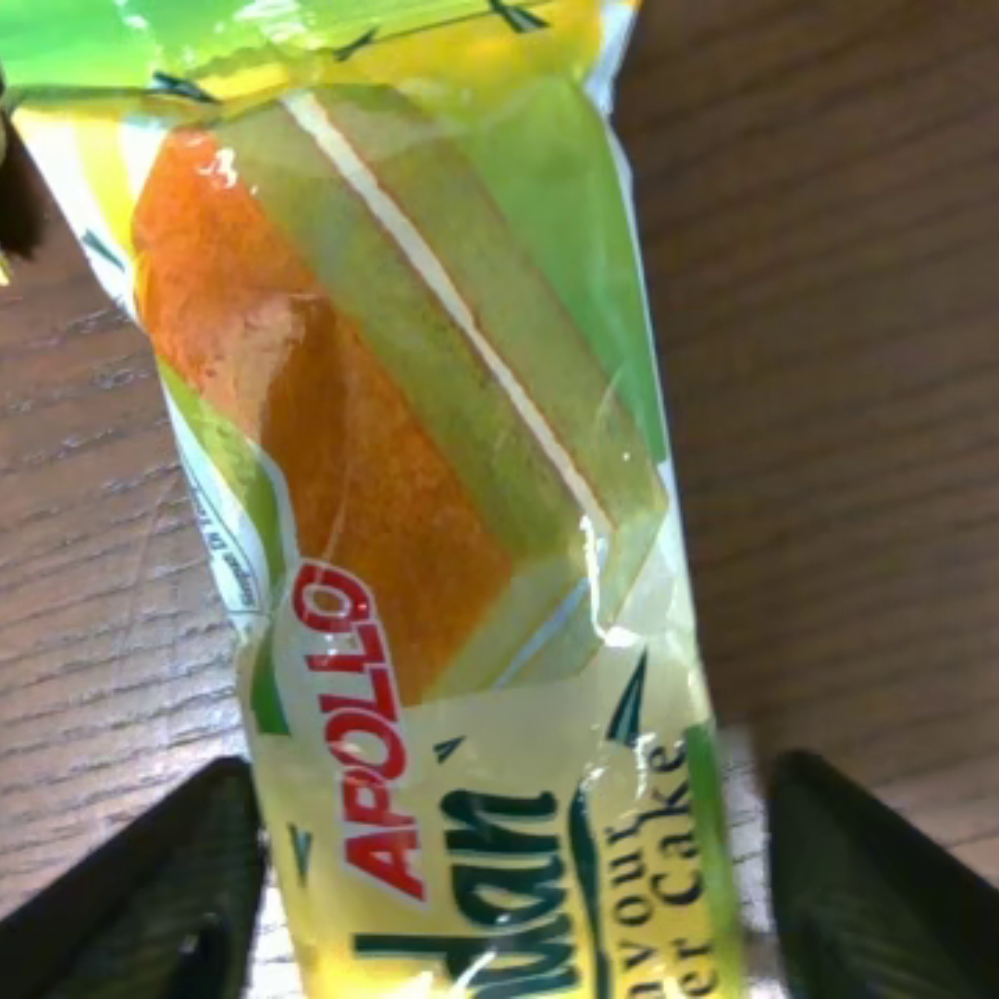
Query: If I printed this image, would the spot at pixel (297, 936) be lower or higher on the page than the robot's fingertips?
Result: lower
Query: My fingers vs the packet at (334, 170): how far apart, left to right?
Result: left by 1.3 cm
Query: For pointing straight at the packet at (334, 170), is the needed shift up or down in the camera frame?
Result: up
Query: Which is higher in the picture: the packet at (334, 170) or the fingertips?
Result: the packet at (334, 170)
